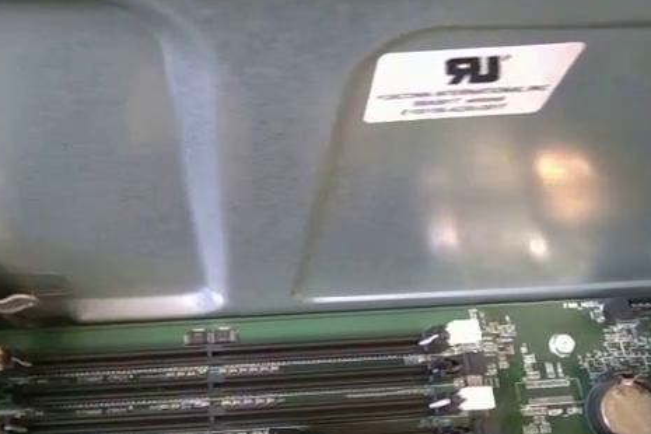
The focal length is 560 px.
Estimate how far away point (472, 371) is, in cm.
16.4
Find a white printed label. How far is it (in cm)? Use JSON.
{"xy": [483, 80], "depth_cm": 8.5}
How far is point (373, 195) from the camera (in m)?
0.118
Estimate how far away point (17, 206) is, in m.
0.119
